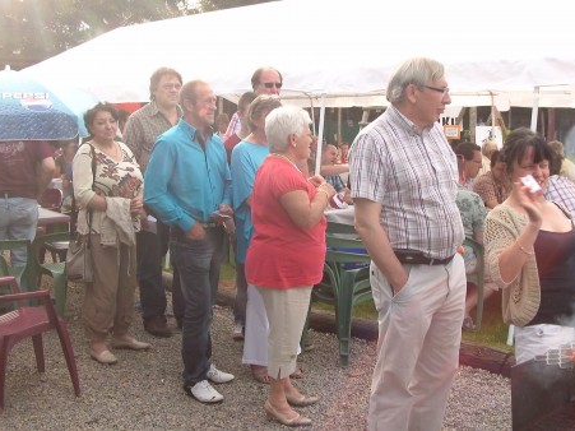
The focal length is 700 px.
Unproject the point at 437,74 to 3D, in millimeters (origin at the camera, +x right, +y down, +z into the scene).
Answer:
(634, -593, 2942)

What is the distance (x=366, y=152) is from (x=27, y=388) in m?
3.01

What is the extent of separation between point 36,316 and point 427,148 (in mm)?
2869

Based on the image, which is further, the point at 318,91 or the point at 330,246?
the point at 318,91

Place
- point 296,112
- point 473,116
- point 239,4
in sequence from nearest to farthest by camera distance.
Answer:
1. point 296,112
2. point 473,116
3. point 239,4

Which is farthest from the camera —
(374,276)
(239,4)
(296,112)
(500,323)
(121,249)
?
(239,4)

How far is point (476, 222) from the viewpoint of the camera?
5967mm

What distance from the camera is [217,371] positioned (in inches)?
187

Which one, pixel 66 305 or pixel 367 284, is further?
pixel 66 305

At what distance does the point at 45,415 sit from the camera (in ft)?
13.9

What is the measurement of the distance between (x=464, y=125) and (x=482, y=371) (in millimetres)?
15498

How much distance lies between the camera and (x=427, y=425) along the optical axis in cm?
334

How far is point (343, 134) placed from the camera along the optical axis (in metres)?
23.5

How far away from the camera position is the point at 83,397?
4523 mm

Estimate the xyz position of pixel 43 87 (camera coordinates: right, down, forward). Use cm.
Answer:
(-258, -136, 742)

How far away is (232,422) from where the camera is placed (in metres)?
4.13

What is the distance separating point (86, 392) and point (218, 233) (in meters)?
1.36

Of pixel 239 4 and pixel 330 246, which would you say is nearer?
pixel 330 246

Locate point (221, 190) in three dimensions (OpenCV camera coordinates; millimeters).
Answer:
(-435, -163, 4594)

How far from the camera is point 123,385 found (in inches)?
186

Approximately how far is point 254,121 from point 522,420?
2.45 metres

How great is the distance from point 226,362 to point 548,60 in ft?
11.5

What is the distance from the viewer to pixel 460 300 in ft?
10.5
